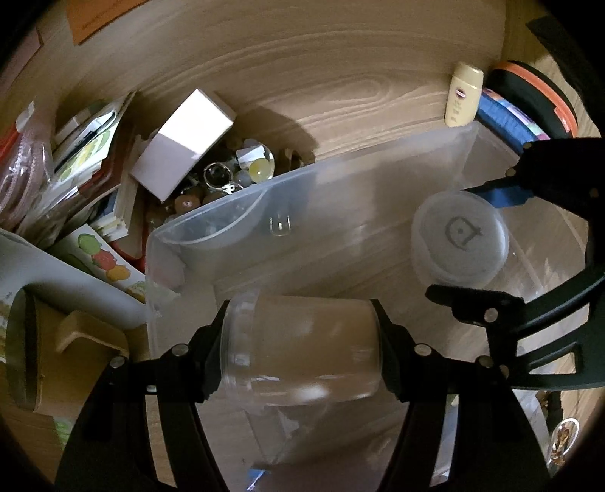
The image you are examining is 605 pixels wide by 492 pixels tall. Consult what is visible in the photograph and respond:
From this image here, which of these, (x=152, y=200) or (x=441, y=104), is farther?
(x=441, y=104)

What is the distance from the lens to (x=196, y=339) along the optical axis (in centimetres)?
8.2

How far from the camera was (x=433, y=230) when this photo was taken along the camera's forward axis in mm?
119

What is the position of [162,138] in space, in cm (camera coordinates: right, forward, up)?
(-8.4, 11.2, 6.4)

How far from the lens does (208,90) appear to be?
0.500 feet

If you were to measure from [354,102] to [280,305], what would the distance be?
22.2 cm

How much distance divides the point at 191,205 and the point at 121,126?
89 millimetres

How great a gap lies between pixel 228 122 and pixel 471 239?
157 mm

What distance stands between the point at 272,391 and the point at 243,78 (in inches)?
8.49

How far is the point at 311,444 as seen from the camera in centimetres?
10.8

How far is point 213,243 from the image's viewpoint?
0.149 m

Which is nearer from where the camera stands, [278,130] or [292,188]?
[292,188]

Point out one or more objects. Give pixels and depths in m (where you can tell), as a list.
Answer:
- white box [185, 140]: 0.118 m
- clear plastic bin [310, 182]
- clear jar [303, 341]

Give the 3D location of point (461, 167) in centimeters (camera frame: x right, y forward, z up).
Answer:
(14.6, 16.8, 7.1)

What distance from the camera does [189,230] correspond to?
0.127 m

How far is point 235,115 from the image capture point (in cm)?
17.5

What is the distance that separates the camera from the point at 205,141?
122 millimetres

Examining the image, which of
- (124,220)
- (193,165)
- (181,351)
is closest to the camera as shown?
(181,351)
